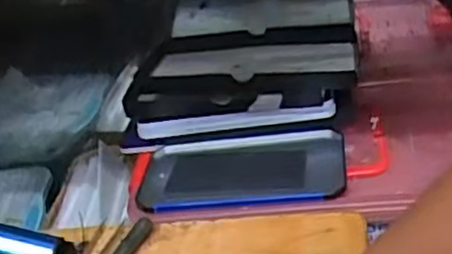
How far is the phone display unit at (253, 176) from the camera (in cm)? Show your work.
Edge pixels: (142, 179), (346, 163)
True size ≈ 17.7 cm
Size in pixels = √((346 - 142)² + (179 - 163)²) = 205 px
Focal length ≈ 670 px
Distance = focal length × true size / size in pixels = 670 × 17.7 / 205 = 57.8 cm
